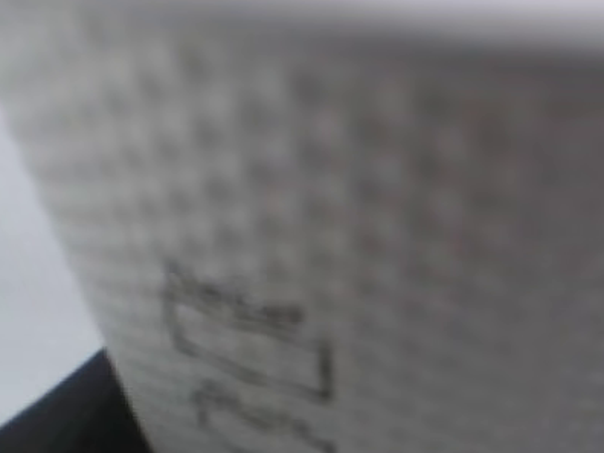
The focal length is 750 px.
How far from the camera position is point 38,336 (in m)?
0.30

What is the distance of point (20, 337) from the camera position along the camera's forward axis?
298 millimetres

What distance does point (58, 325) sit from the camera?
0.30 metres

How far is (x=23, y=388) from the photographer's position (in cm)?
28.1

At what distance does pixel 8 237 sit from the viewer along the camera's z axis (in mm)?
341

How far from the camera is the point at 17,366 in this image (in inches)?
11.34
